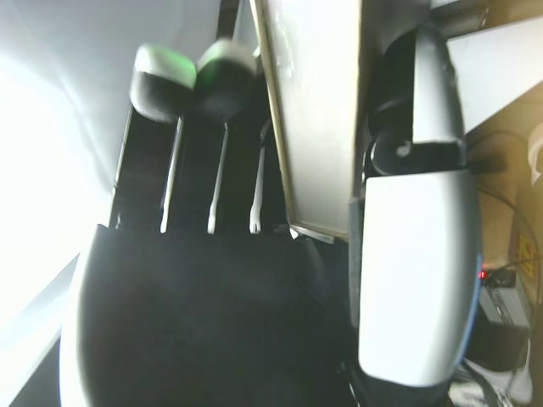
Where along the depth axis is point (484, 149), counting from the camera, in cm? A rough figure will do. Depth: 90 cm.
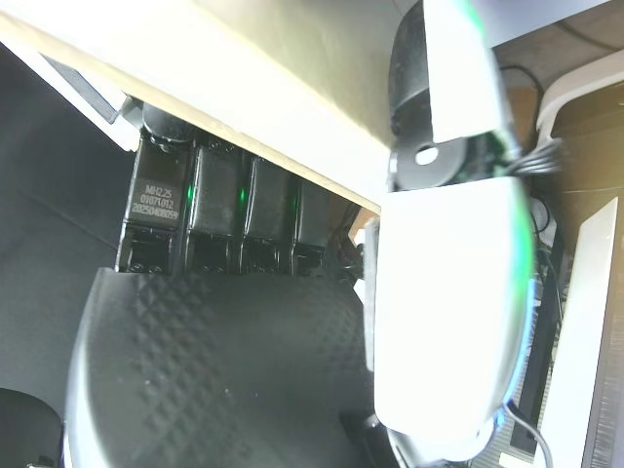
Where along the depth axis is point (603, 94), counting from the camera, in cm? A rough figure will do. Depth: 58 cm.
